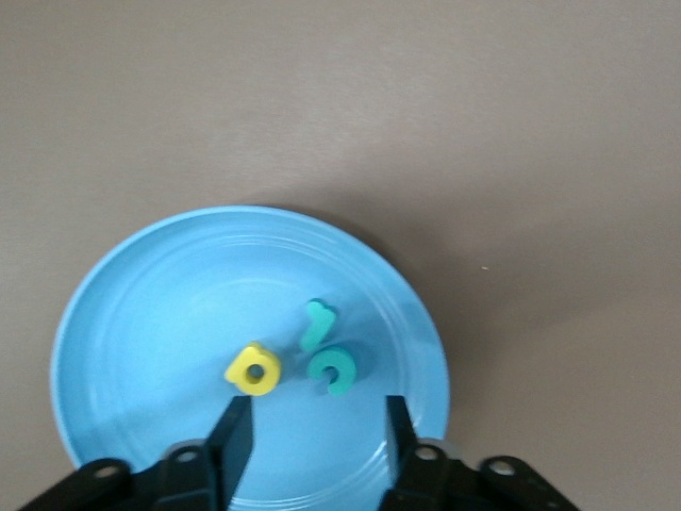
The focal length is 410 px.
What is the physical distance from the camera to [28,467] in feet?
0.787

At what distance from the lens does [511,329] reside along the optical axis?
0.221m

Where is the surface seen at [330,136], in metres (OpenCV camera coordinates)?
(-0.007, -0.061, 0.203)

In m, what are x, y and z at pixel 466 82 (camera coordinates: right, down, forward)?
(0.059, -0.085, 0.197)

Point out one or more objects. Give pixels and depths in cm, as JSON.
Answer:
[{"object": "blue plate", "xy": [161, 318], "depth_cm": 21.6}]

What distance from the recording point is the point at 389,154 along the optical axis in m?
0.204

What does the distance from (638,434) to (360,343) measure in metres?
0.169

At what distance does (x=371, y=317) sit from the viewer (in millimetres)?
212

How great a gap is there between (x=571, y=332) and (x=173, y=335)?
0.700ft

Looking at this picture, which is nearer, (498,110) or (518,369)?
(498,110)

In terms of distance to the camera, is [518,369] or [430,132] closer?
[430,132]

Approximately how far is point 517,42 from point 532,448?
0.710 ft

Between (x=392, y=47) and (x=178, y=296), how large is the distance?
16.3 centimetres

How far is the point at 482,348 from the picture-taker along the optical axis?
0.223m

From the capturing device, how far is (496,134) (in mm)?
202

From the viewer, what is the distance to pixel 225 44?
0.641 feet

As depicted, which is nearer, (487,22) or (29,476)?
(487,22)

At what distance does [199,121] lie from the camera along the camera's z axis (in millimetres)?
202
